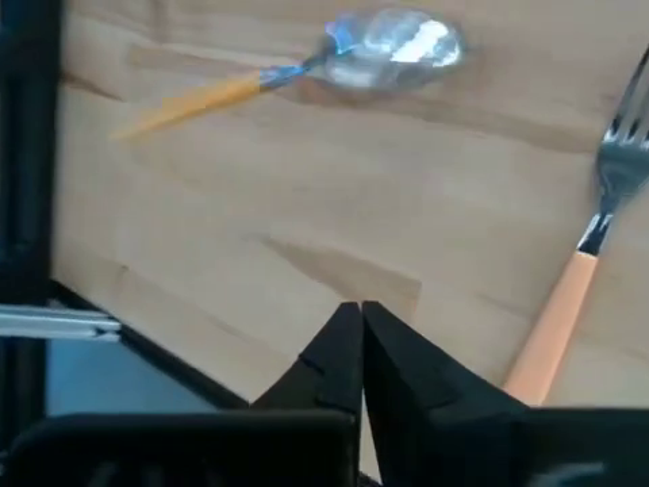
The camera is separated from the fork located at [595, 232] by 19.6 cm.
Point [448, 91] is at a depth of 22.3 cm.
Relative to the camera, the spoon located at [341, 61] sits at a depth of 25.0 cm.
